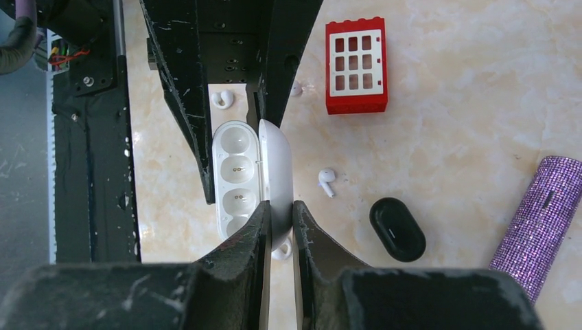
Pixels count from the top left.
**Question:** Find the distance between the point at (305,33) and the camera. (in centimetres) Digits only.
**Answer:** 13.5

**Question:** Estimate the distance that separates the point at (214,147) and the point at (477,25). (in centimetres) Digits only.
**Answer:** 33.8

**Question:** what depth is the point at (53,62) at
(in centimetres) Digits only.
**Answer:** 43.2

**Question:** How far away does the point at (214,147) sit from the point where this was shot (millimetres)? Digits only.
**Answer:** 151

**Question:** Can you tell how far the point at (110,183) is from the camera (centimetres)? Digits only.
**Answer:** 38.9

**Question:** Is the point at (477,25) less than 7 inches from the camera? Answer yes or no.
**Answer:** No

